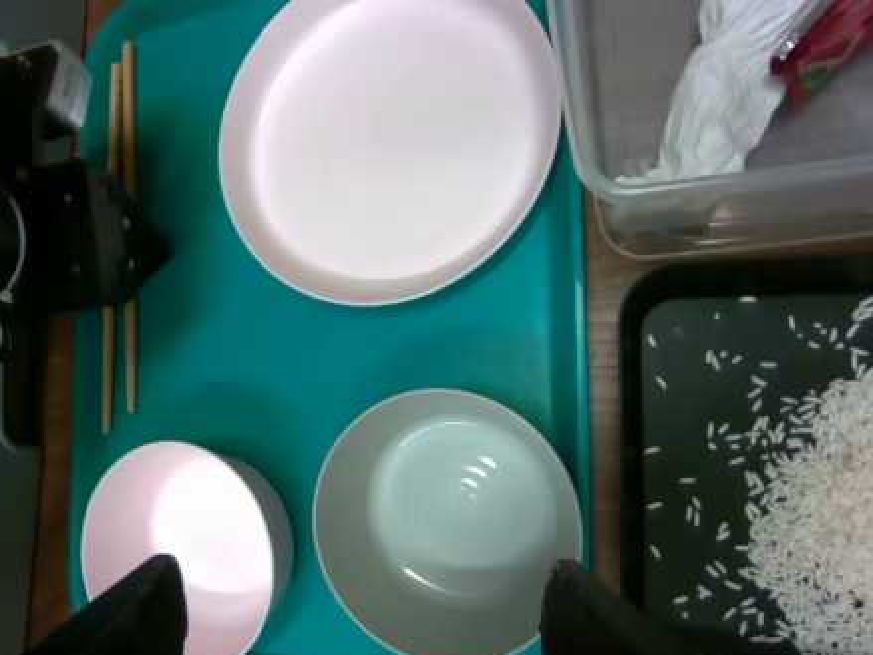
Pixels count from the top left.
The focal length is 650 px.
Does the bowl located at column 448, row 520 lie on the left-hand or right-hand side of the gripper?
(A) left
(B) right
B
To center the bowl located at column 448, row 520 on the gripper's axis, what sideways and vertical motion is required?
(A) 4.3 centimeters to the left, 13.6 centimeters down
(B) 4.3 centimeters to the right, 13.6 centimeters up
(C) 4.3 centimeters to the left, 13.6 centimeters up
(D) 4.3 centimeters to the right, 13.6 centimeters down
D
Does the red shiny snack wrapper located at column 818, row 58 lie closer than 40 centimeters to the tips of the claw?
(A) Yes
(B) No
A
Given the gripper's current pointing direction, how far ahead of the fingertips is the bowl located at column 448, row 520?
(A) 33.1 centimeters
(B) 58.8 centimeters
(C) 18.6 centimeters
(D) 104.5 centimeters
C
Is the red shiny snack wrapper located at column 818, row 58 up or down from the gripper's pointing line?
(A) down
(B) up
B
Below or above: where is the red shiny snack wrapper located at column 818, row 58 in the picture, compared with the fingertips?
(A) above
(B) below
A
